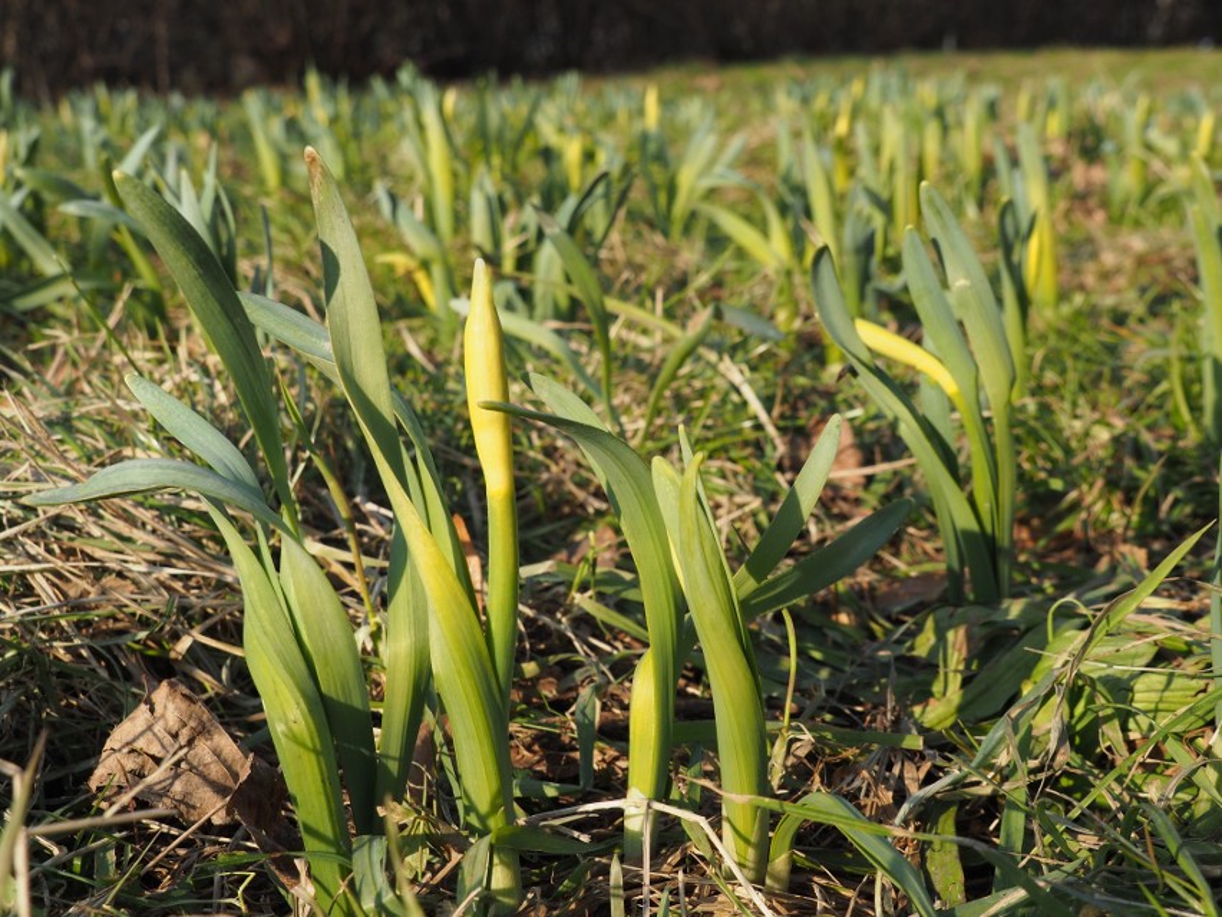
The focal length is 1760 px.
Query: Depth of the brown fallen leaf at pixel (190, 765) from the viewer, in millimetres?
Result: 479 mm
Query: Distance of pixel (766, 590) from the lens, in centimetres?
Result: 45.2 cm
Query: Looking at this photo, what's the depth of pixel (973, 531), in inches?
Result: 22.4 in
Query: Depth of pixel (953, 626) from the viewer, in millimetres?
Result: 564 mm
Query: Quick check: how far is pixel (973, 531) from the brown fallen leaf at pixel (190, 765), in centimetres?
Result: 25.6 cm
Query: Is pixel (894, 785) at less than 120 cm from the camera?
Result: yes
